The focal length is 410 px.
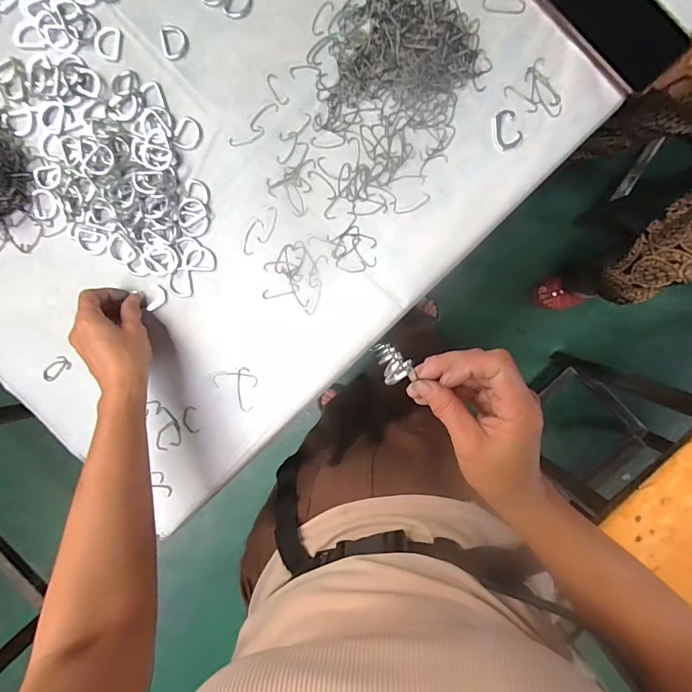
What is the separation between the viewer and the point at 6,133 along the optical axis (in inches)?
17.71

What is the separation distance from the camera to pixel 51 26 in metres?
0.437

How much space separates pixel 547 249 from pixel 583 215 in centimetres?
12.2

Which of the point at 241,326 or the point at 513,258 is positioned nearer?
the point at 241,326

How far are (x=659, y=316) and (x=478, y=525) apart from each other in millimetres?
1180

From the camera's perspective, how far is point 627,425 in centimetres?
112.1

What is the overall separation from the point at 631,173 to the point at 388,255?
959 mm

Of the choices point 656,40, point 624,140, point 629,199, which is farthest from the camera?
point 629,199

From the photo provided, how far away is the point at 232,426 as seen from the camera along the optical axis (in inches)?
18.41

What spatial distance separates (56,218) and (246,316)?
23.5 cm

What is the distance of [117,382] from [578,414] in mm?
1161

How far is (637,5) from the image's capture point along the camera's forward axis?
411 mm

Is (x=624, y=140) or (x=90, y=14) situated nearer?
(x=90, y=14)

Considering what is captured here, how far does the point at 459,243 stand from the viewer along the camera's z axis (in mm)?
444

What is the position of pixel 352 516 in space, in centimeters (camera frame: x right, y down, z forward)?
(0.6, 14.7, 35.8)

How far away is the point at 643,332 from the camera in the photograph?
1212 mm

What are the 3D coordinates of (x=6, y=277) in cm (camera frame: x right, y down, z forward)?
(-38.3, -7.8, 46.6)

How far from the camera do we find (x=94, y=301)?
41.4 centimetres

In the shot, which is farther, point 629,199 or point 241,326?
point 629,199

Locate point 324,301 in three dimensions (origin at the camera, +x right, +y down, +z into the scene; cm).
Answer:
(-2.4, -4.9, 45.7)

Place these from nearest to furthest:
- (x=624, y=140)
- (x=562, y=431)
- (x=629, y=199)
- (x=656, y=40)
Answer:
(x=656, y=40) < (x=624, y=140) < (x=629, y=199) < (x=562, y=431)

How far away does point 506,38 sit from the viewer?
42.8cm

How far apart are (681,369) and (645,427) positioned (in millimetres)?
311
